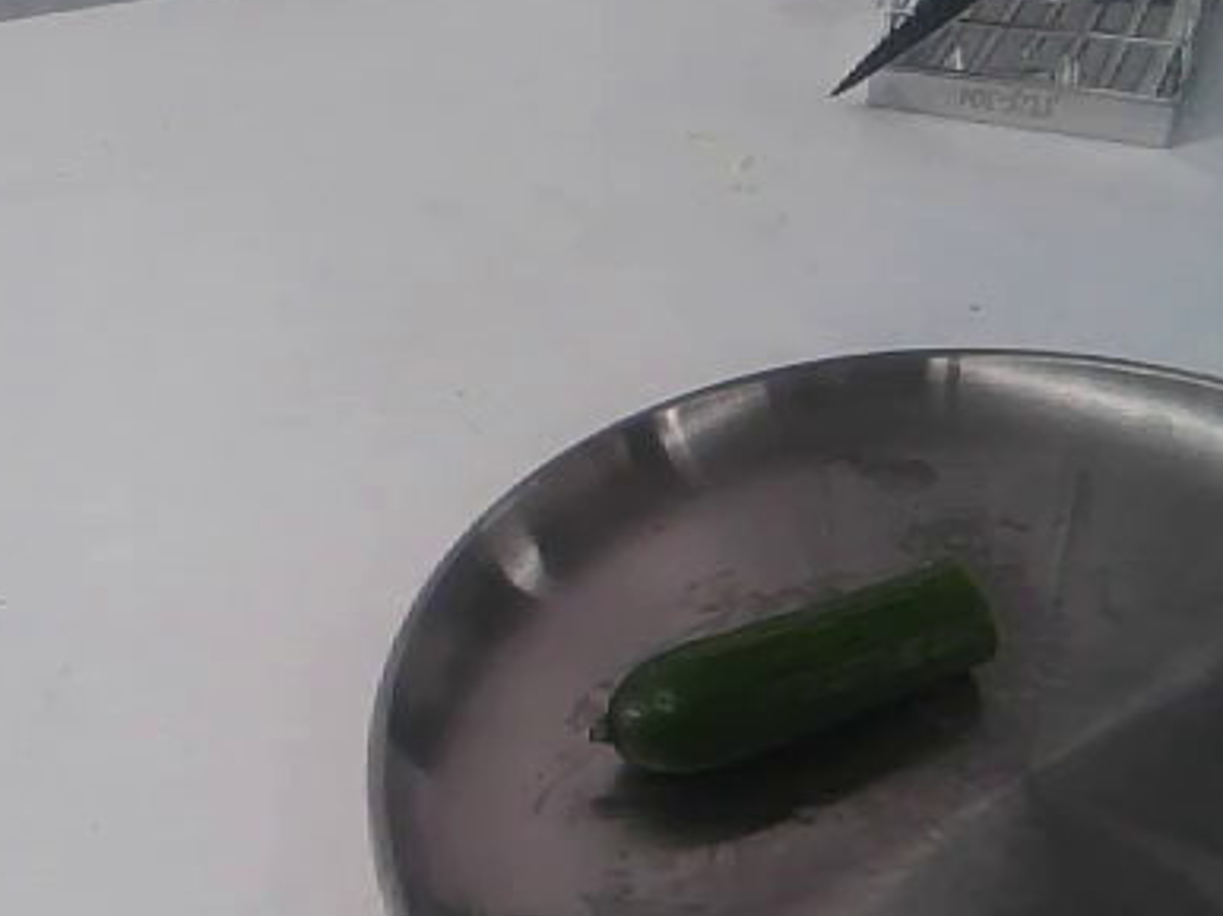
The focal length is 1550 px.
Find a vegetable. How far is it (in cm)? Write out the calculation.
Pixel: (803, 664)
Edges: (602, 741), (989, 611)
Span in pixels = √((989 − 602)² + (741 − 611)²) = 408 px
Actual span ≈ 8.6 cm
Depth = focal length × actual span / span in pixels = 1550 × 8.6 / 408 = 32.7 cm
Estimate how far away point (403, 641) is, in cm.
34.6
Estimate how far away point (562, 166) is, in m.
0.528
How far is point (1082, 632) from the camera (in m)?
0.335
